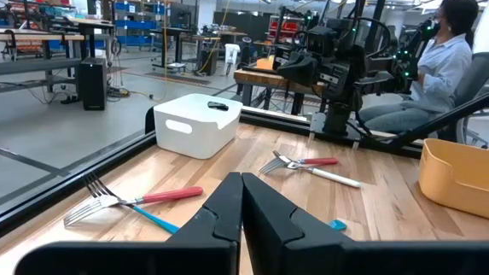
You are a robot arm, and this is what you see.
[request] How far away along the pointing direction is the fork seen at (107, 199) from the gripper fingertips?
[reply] Roughly 23.9 cm.
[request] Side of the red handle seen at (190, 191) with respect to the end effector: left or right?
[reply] Left.
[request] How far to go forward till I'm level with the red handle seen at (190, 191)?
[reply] Roughly 27.4 cm.
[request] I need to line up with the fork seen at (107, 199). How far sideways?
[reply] 16.7 cm left.
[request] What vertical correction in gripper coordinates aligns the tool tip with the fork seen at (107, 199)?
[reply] 16.0 cm down.
